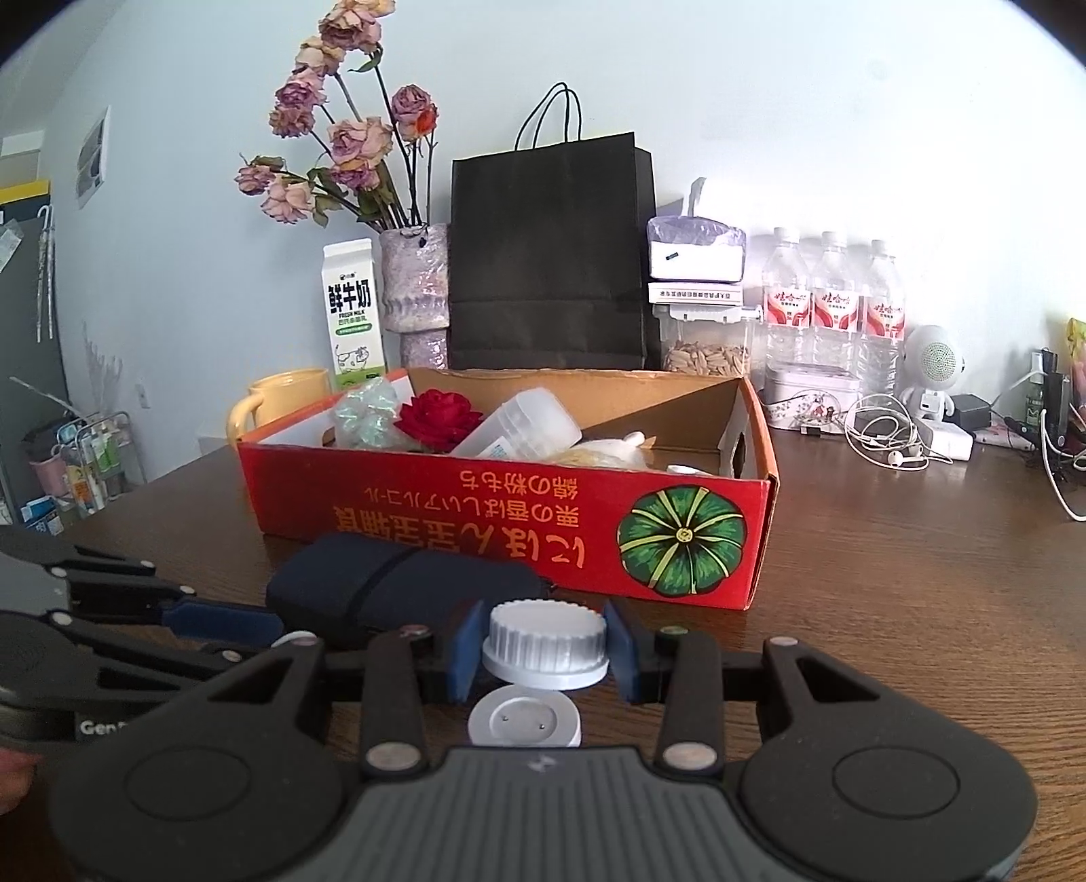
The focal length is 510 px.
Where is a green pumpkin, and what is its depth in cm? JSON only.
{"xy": [680, 540], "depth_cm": 22.4}
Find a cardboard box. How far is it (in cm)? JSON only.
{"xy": [635, 534], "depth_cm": 23.0}
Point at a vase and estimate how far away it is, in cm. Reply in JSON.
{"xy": [416, 252], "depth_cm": 59.9}
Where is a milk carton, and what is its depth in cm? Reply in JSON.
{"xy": [348, 261], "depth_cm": 60.0}
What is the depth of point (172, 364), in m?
1.121
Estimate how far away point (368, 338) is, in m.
0.640
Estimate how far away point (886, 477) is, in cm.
37.1
